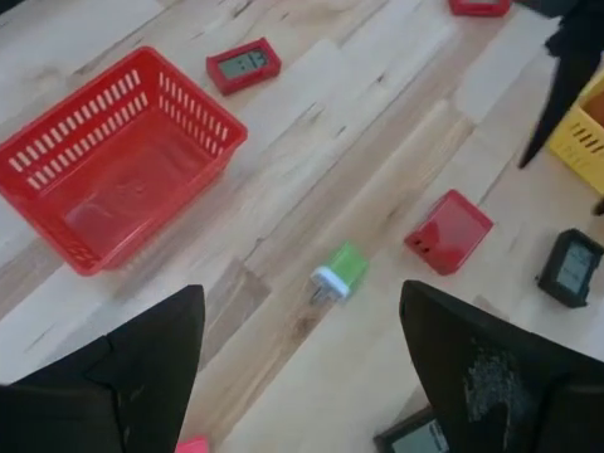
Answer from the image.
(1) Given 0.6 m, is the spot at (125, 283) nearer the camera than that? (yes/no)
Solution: Yes.
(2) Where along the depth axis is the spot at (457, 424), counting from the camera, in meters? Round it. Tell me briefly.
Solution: In this image, the depth of the spot at (457, 424) is roughly 0.08 m.
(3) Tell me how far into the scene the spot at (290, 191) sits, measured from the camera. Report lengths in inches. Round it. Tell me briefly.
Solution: Looking through the camera, the spot at (290, 191) is about 14 in away.
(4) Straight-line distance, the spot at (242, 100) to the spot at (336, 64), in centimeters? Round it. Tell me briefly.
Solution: Measured point to point, the spot at (242, 100) and the spot at (336, 64) are 11 cm apart.
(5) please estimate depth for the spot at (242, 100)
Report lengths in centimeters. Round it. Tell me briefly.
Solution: The distance from the camera to the spot at (242, 100) is 38 cm.
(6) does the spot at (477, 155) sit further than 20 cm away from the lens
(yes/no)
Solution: Yes.
